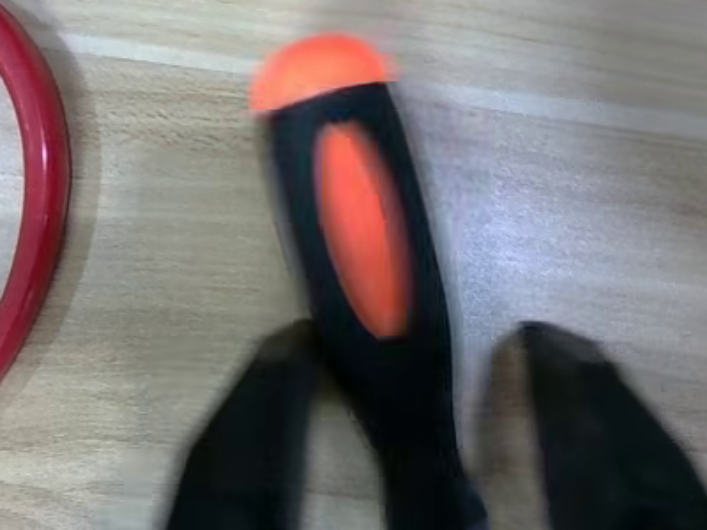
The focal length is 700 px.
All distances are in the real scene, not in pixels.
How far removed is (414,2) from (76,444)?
0.095 m

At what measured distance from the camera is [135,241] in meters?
0.120

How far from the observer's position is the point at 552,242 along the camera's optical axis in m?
0.118

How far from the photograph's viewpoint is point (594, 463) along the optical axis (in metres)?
0.083

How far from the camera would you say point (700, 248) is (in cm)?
11.7

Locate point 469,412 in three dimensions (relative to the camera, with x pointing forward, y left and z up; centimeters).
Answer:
(12.0, -2.0, -2.6)

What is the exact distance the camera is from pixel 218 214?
0.120 m

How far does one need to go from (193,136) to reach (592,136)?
0.067m

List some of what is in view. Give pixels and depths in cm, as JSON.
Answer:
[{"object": "slim screwdriver", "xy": [370, 363], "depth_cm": 10.3}]

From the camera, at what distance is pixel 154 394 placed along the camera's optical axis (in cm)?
12.0

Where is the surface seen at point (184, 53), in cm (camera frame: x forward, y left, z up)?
(12.0, 2.8, 3.5)

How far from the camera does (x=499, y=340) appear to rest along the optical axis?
0.390 ft

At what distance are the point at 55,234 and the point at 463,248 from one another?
0.225 ft

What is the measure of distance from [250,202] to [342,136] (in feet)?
0.079

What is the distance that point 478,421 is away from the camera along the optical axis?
0.392 feet
